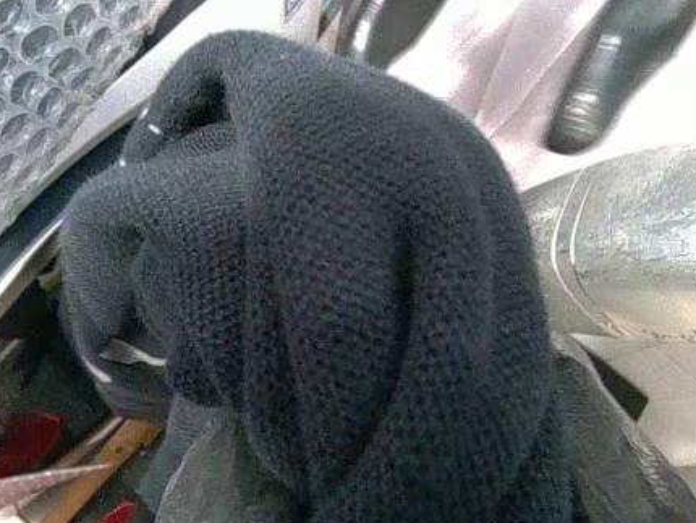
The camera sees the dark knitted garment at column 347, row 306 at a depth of 5.7 cm.
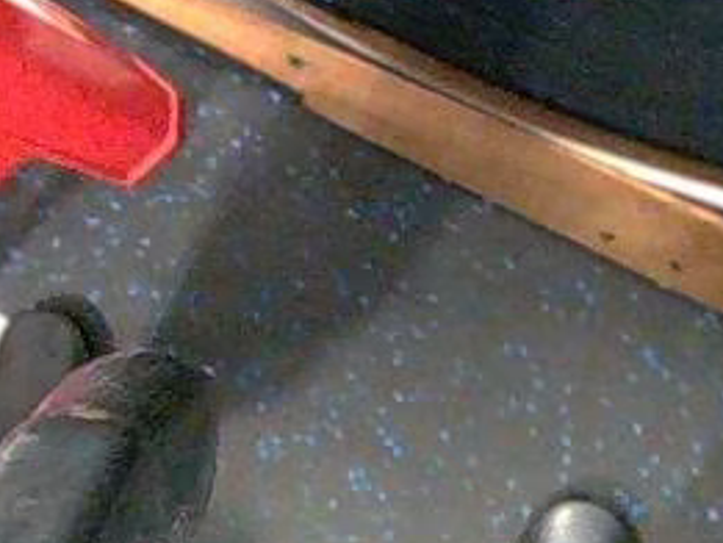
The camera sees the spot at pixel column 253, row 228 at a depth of 65.3 cm.
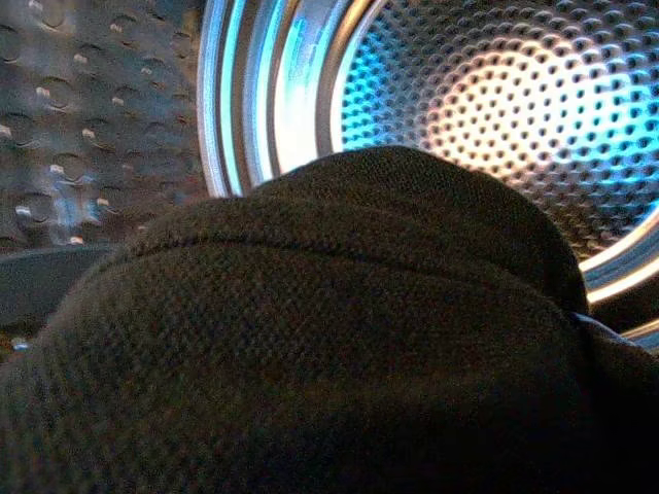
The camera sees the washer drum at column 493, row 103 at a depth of 40.7 cm.
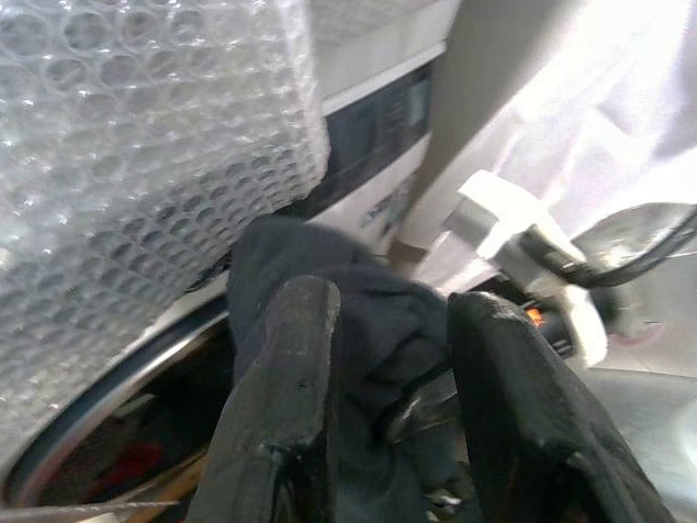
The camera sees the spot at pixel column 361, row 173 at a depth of 39.5 cm.
